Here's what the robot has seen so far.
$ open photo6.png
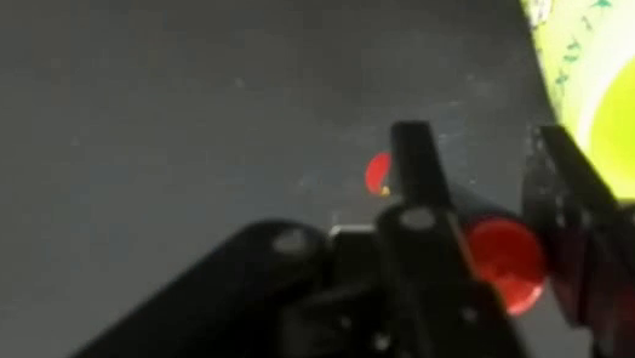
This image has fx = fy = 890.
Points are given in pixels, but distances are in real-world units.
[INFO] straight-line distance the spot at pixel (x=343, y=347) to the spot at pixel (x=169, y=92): 21 cm
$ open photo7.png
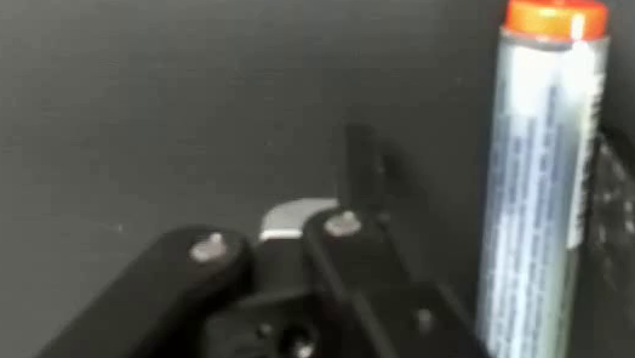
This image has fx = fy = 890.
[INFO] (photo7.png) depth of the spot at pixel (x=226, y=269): 12 cm
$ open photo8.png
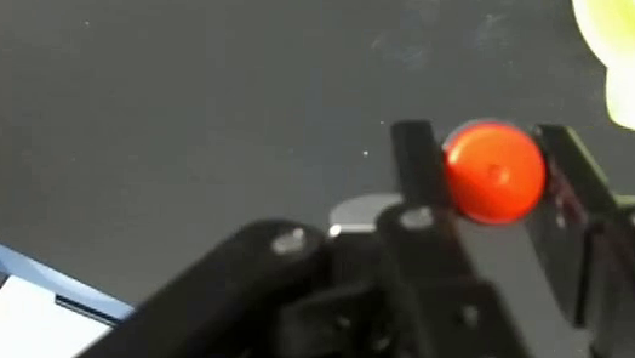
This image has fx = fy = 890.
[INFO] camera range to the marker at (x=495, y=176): 15 cm
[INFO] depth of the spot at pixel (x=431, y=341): 10 cm
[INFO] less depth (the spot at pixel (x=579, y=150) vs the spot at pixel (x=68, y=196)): The spot at pixel (x=579, y=150)
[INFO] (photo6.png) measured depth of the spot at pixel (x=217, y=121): 33 cm
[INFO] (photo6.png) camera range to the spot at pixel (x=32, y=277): 40 cm
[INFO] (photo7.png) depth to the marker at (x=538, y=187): 16 cm
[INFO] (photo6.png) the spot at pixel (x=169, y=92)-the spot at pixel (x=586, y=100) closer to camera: The spot at pixel (x=586, y=100)
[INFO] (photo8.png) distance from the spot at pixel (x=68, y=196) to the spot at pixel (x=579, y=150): 45 cm
